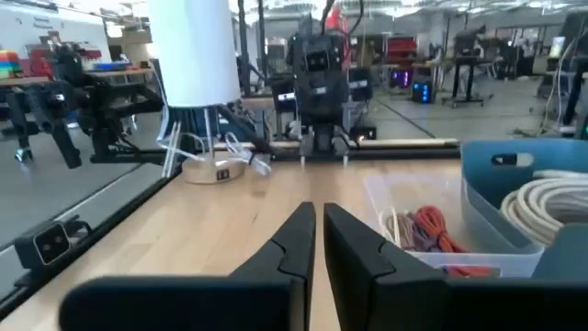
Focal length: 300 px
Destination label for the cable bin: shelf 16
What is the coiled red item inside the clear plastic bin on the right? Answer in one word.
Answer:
Cable
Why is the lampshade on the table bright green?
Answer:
The lampshade isn't green; it is white.
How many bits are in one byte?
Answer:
Eight bits
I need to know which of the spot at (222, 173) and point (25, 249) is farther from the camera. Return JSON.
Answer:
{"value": "spot at (222, 173)"}
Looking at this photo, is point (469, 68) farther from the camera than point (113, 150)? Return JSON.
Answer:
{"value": true}
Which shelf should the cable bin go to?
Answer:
The cable bin should go to shelf 16.
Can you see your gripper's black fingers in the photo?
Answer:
Yes, your black gripper fingers are visible at the bottom of the photo.
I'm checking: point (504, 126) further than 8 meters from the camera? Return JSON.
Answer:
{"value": false}
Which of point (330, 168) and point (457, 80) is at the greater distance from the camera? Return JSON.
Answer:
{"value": "point (457, 80)"}
